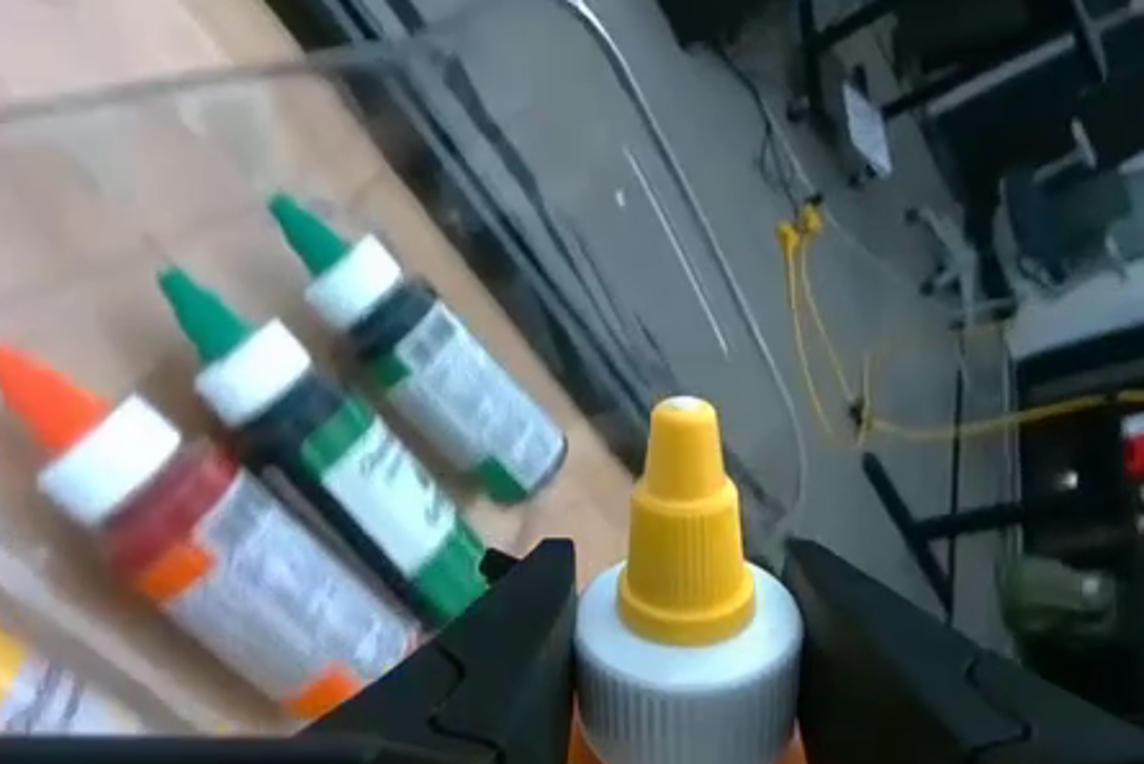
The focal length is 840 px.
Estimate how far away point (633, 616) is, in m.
0.088
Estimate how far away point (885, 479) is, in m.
3.087
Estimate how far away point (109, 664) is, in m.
0.200
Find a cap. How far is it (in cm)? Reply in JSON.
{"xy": [685, 556], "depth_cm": 8.5}
